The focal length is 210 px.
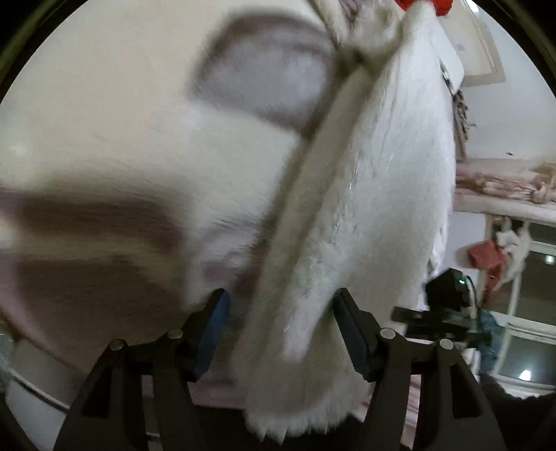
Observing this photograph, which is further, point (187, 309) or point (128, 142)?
point (187, 309)

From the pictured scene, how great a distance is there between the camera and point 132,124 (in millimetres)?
70

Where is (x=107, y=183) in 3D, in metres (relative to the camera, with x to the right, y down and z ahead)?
(-0.076, -0.023, 0.069)

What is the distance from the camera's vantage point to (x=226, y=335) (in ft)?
0.374

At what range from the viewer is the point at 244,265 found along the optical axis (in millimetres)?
115

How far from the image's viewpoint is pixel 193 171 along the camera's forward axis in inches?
3.65

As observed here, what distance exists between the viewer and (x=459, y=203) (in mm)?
1098

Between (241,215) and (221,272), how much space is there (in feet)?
0.106

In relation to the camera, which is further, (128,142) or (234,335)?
(234,335)

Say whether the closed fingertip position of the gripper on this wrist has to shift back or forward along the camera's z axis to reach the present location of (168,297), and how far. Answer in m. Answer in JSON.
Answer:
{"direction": "back", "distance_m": 0.038}

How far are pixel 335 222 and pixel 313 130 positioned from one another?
0.221 ft

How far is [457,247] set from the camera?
105.1 centimetres

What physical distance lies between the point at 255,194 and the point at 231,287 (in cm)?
5.2

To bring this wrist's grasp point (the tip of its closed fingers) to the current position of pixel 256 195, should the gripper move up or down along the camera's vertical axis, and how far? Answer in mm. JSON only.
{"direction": "up", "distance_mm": 56}

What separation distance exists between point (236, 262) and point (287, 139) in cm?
7.6

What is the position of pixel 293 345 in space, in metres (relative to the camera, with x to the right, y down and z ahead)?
(0.007, 0.054, 0.095)

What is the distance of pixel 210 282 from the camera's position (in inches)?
4.16

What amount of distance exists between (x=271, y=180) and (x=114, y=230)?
3.36 inches

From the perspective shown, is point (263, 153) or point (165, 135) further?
point (263, 153)

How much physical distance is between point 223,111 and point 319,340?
13.1 cm

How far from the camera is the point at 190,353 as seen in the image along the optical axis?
64mm

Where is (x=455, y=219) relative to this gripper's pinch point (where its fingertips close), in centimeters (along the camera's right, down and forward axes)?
(126.4, -15.4, 100.7)

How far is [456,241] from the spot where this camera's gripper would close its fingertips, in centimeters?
152.2

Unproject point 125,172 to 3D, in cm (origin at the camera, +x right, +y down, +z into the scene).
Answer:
(-6.9, -2.8, 7.4)

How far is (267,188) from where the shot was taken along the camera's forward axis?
11.5 cm
